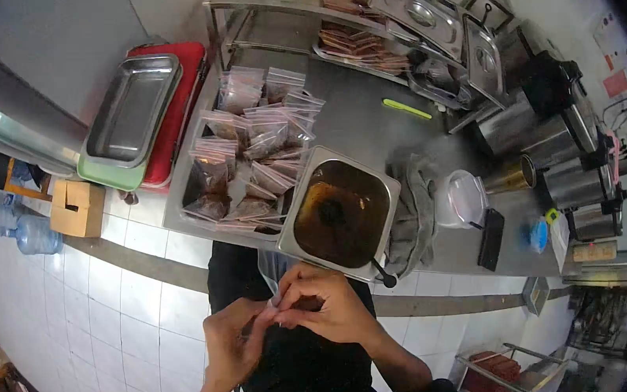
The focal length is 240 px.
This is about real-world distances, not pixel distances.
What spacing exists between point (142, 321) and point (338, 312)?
56.32 inches

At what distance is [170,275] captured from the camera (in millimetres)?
1085

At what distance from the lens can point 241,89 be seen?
0.413 metres

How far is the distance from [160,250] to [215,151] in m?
1.044

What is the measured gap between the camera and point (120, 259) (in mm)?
1050

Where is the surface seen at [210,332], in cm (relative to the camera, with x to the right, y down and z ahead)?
(-11.2, 15.0, 21.9)

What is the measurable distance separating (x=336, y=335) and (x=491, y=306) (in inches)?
65.35

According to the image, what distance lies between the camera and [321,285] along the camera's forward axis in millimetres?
252

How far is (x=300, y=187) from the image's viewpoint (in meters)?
0.355

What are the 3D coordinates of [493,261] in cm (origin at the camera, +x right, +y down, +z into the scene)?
(49.6, 16.9, 50.7)

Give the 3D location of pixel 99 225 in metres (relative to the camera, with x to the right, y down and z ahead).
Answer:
(-1.292, 0.161, 1.026)

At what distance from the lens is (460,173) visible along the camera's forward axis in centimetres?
45.6

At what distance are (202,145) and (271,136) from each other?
0.124 m

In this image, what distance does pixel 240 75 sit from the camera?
41.4 centimetres

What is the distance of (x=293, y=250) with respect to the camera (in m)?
0.338

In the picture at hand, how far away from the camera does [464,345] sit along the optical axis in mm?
1140
